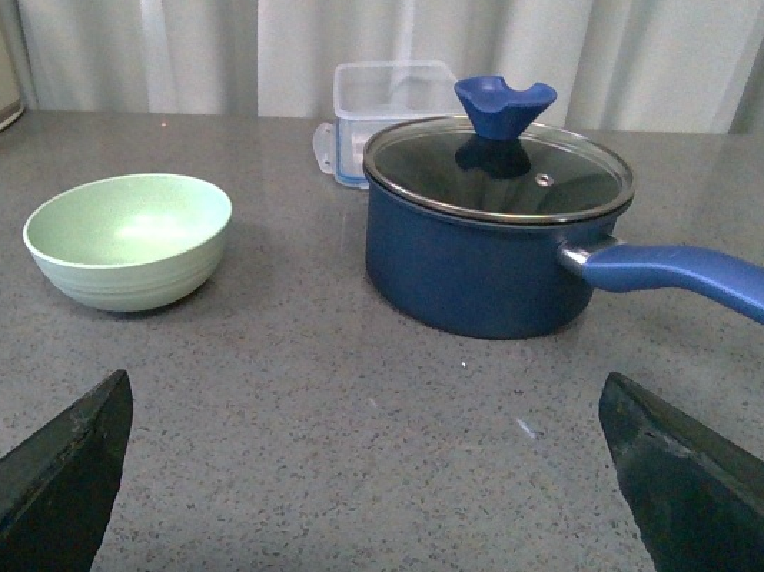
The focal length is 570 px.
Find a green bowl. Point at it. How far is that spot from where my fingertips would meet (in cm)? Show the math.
Where the fingertips would meet: pixel (352, 386), depth ≈ 10.0 cm
Green bowl: pixel (128, 243), depth ≈ 42.9 cm
Forward = object depth - fingertip depth = 42.9 - 10.0 = 32.9 cm
Right of the fingertips ≈ -14.4 cm
Down from the fingertips ≈ -3.4 cm
Straight-line distance = √(forward² + right² + down²) = √(32.9² + (-14.4)² + (-3.4)²) = 36.1 cm
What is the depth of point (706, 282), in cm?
25.0
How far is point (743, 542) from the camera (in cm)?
7.1
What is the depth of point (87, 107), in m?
0.773
